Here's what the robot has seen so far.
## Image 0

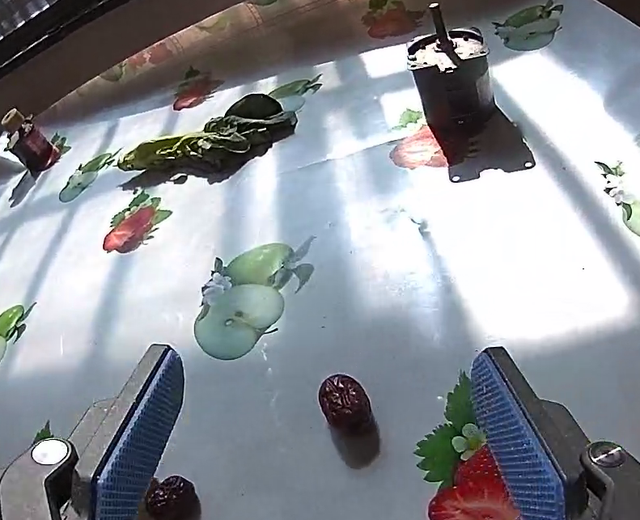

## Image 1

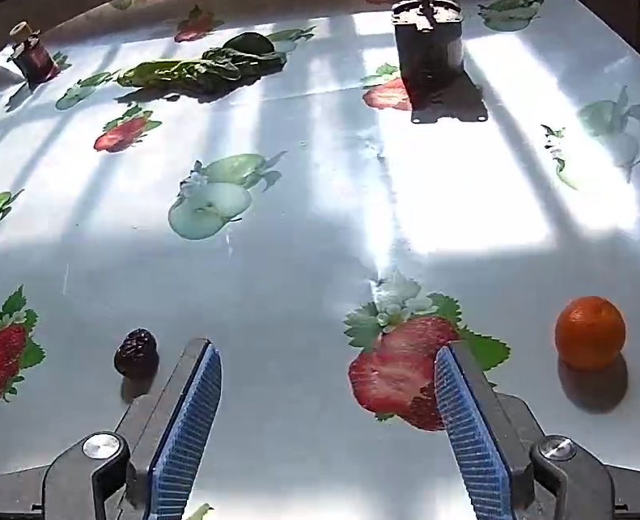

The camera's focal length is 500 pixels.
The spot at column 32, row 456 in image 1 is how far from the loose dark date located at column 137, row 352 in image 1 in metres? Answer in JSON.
{"value_m": 0.087}
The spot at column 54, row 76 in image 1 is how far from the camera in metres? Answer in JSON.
{"value_m": 0.638}
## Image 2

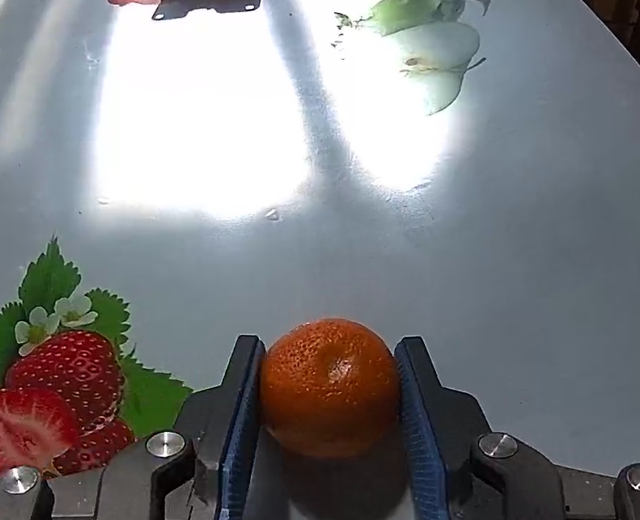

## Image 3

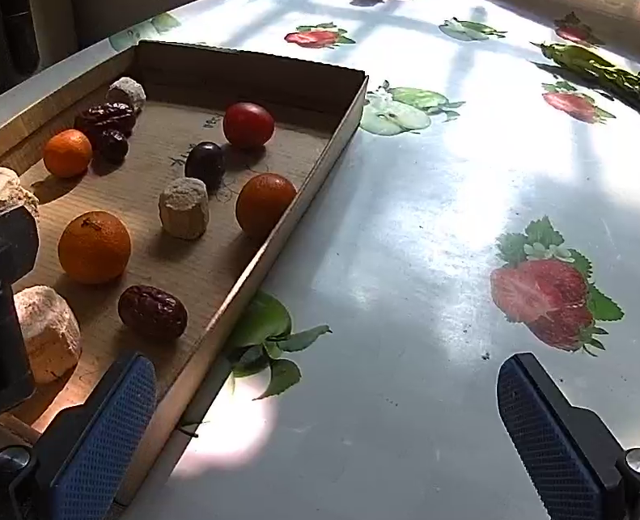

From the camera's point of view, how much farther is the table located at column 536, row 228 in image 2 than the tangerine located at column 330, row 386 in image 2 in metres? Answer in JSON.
{"value_m": 0.037}
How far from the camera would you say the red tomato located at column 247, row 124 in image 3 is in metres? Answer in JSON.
{"value_m": 0.290}
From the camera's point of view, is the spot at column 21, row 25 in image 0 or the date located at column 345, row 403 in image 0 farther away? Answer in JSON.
{"value": "spot at column 21, row 25 in image 0"}
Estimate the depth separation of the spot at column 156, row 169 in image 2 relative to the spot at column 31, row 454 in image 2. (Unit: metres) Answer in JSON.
{"value_m": 0.054}
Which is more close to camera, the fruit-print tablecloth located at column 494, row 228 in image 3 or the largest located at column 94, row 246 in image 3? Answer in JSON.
{"value": "largest"}
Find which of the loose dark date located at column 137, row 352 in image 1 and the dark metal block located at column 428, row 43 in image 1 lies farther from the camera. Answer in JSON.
{"value": "dark metal block"}
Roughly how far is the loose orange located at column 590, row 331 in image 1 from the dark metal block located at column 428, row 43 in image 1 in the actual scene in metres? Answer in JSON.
{"value_m": 0.266}
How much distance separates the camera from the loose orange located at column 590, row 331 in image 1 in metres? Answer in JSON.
{"value_m": 0.184}
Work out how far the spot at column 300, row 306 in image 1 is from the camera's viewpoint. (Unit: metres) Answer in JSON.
{"value_m": 0.258}
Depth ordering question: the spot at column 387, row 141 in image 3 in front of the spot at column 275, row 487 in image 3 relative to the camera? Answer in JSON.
{"value": false}
